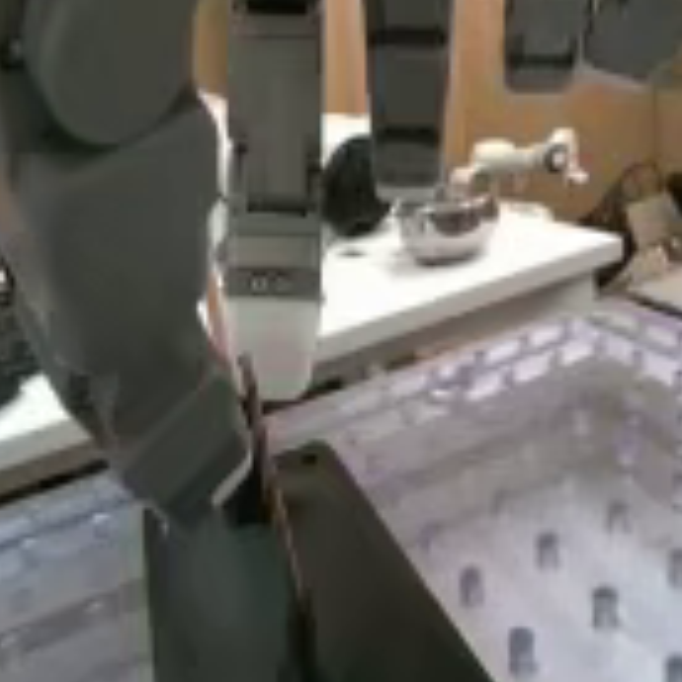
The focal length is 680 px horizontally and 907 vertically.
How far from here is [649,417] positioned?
0.246 m

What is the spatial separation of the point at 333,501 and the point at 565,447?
86 millimetres

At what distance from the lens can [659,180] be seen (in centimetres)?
307.8

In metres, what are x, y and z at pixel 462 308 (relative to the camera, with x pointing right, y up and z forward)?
(0.117, 0.024, 0.649)

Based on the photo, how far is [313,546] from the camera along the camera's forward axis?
0.199 m

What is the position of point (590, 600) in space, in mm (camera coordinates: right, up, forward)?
(64, -50, 174)

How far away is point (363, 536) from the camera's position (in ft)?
0.649

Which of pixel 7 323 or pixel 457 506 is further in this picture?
pixel 7 323

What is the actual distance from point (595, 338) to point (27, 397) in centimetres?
49.4

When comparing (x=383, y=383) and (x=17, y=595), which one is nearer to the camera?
(x=17, y=595)

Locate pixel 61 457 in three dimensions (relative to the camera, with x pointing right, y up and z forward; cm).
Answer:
(-22.7, -7.1, 56.1)

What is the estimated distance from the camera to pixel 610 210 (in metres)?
2.951

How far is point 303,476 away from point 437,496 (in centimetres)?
4.6

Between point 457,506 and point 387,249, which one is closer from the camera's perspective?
point 457,506

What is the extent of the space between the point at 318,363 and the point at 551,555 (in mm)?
430

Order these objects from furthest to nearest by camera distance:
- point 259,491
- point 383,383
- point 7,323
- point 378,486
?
point 7,323
point 383,383
point 378,486
point 259,491

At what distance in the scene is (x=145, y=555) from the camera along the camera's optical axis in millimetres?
214

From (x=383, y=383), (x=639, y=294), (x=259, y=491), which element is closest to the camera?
(x=259, y=491)

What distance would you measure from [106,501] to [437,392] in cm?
14.0

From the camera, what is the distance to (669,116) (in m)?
3.020

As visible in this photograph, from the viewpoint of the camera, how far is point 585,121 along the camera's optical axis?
2989 mm

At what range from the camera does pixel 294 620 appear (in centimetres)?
15.3

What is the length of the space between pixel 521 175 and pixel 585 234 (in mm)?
2128
